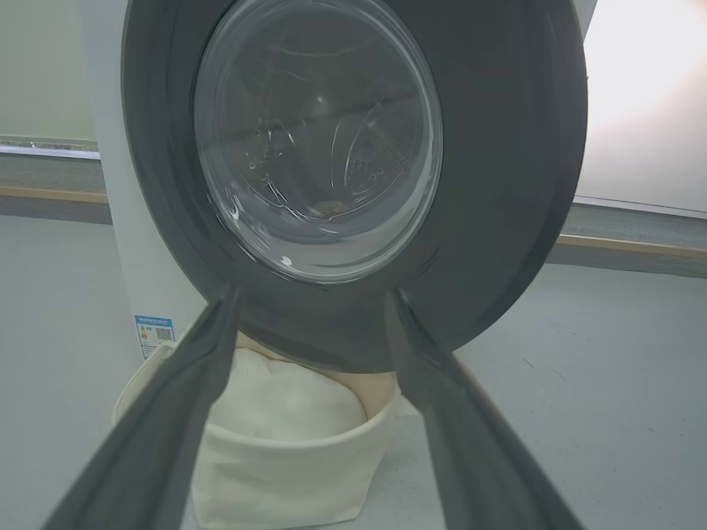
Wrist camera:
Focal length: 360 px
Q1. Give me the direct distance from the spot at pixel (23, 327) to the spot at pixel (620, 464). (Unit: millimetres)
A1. 1256 millimeters

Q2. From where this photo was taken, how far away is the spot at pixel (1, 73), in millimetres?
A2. 1060 millimeters

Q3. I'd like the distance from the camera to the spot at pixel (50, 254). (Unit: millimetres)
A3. 1026 millimeters

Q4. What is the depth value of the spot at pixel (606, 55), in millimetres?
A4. 1234 millimeters

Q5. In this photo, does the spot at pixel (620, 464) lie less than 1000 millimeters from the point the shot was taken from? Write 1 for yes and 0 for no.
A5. 1

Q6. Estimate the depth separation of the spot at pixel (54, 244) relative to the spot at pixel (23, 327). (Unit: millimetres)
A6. 311 millimeters

